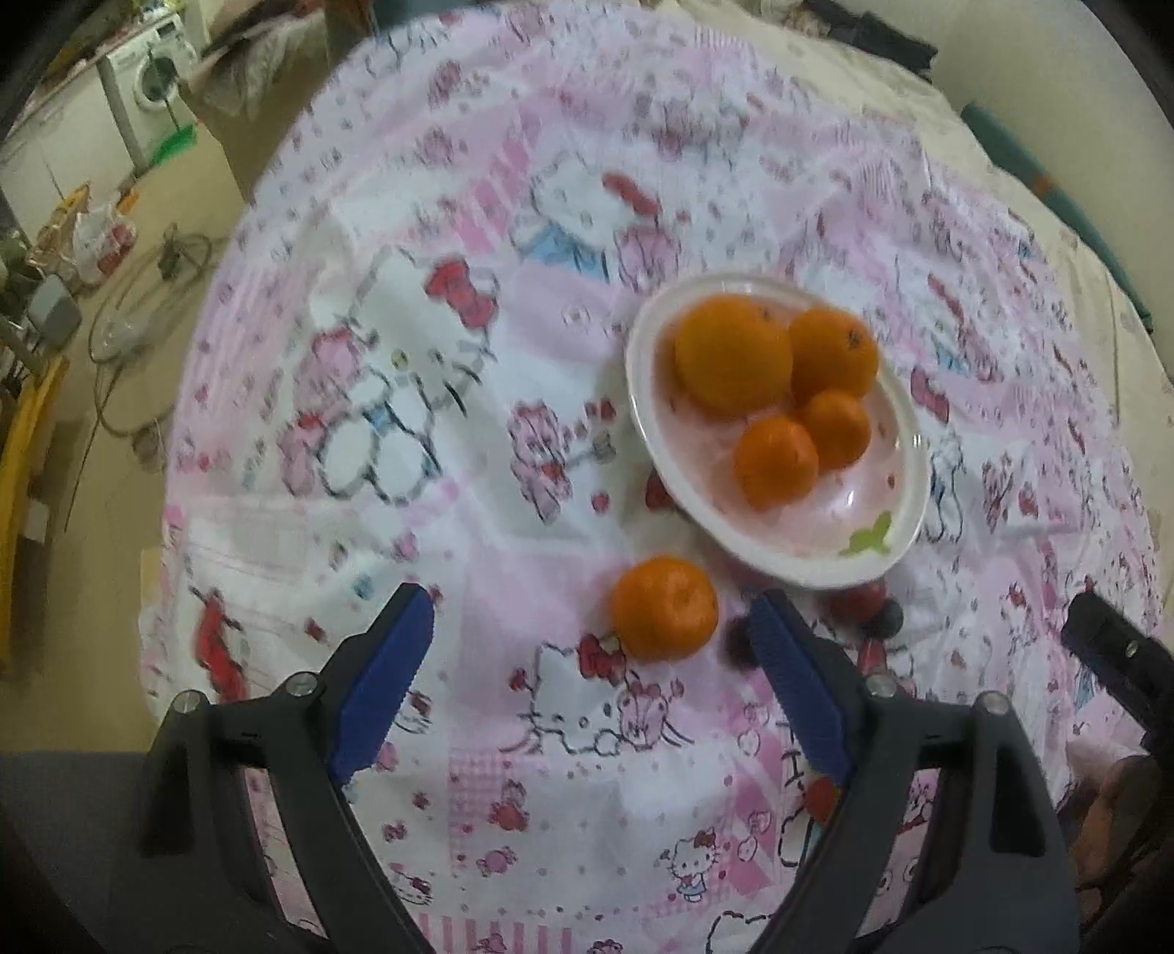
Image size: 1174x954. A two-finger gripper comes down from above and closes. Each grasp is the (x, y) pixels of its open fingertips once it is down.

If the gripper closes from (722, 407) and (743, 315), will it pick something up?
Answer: Yes

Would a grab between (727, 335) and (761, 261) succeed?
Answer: No

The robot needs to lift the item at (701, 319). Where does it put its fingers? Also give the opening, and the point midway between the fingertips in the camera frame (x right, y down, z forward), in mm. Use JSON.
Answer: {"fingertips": [[663, 332], [796, 380]], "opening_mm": 78, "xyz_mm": [74, -58, 218]}

